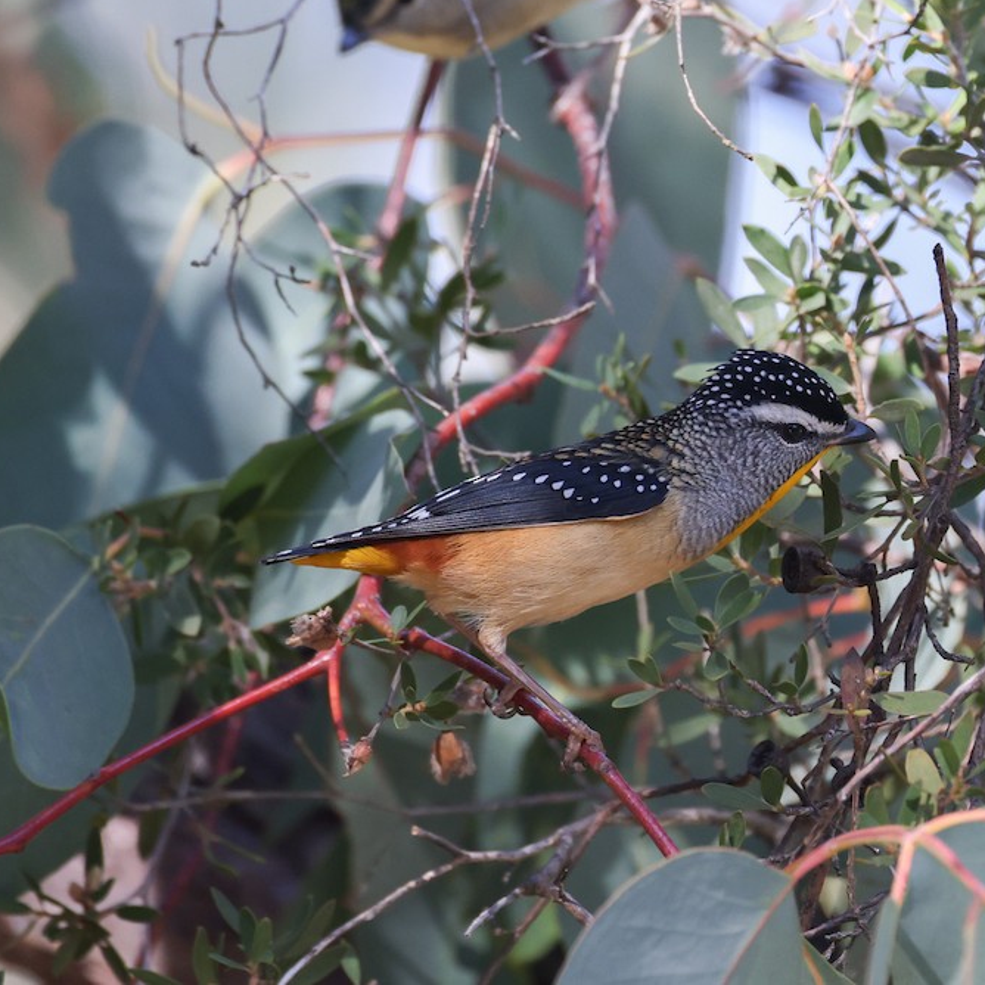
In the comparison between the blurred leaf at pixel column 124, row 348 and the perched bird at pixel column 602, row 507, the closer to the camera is the perched bird.
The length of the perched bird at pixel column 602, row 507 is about 0.088 m.
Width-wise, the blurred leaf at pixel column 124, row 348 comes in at 0.047 m.
